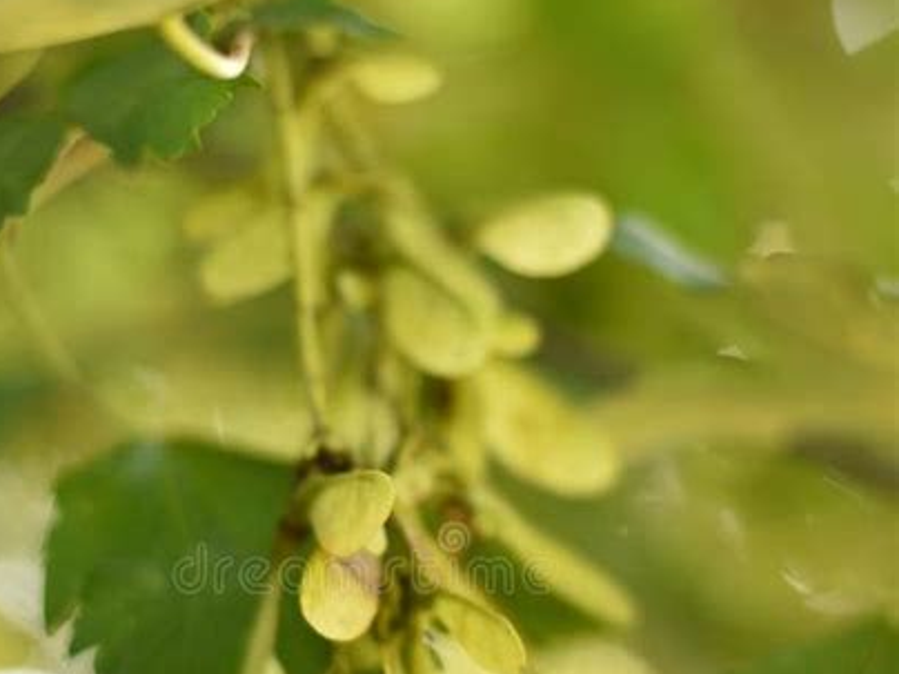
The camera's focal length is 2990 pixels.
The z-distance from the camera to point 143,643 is 477 mm.
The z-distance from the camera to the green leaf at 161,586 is 489 mm.
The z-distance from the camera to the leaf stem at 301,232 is 486 mm.
